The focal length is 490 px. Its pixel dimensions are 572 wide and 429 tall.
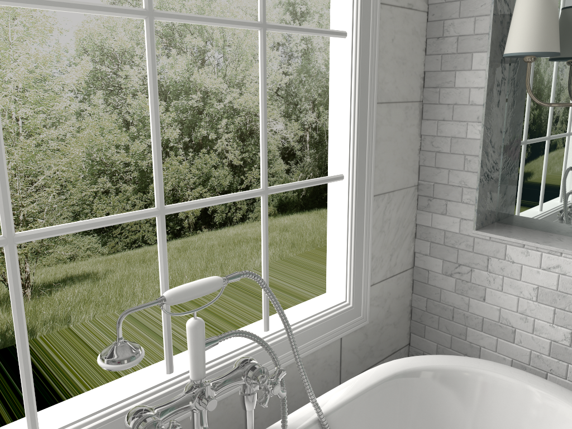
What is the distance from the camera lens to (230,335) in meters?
1.36

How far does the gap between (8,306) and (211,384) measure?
5.59 meters

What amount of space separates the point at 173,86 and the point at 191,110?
1.44 ft

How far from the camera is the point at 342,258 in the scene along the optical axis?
1.95 meters

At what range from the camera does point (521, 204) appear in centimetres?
206

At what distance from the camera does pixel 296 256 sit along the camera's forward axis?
359 inches

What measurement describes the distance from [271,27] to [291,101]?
23.2 ft

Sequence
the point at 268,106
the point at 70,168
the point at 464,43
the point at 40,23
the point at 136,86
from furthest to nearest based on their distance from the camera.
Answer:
the point at 268,106 → the point at 136,86 → the point at 70,168 → the point at 40,23 → the point at 464,43

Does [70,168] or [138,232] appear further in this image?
[138,232]

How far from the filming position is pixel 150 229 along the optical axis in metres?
7.05

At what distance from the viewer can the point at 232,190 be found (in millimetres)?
7950

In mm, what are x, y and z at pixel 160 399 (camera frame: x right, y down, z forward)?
(-363, 593, 1428)

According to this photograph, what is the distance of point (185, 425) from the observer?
1508 mm

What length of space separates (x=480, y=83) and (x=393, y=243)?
0.74 m

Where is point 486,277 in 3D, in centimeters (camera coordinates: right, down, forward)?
(82, 34, 203)

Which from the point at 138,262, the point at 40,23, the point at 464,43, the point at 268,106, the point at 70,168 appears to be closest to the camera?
the point at 464,43

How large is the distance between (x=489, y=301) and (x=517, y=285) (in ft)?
0.48

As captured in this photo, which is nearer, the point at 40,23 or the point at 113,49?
the point at 40,23

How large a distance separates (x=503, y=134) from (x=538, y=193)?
282 mm

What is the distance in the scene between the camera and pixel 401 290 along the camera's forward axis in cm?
224

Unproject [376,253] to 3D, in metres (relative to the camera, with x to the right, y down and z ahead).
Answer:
(0.38, 0.25, 2.06)

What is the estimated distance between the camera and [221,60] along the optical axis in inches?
292

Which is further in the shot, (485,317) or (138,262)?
(138,262)
